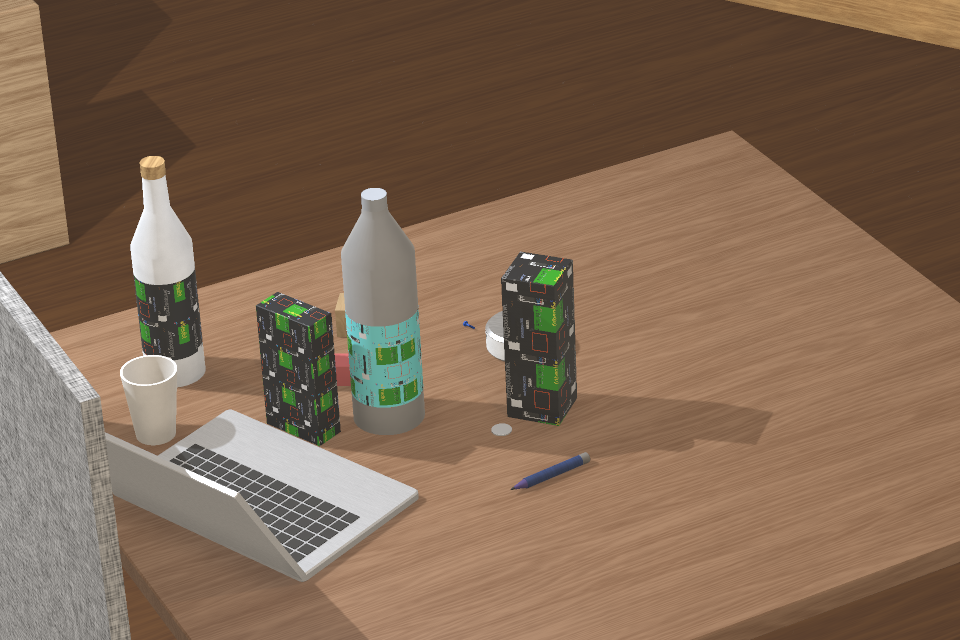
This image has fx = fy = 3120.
**Question:** Where along the depth axis is the laptop at pixel 276,482, counting from the camera? [m]
**Answer:** Somewhere near 3.69 m.

**Question:** Ignore everything else; how wide is the box at pixel 539,338? [m]
**Answer:** About 0.09 m, judging by the image.

**Question:** how big is the box at pixel 539,338 lengthwise
[m]
**Answer:** 0.21 m or so.

**Question:** Please determine how far apart the marker at pixel 553,471 and the box at pixel 539,338 are. [m]
**Answer:** Estimated: 0.16 m.

